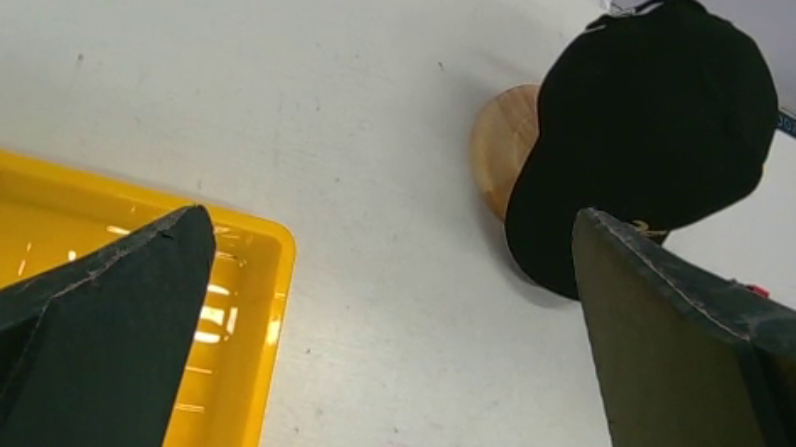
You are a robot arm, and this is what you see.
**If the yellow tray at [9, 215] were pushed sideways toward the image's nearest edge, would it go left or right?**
left

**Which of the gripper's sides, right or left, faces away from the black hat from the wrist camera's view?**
left

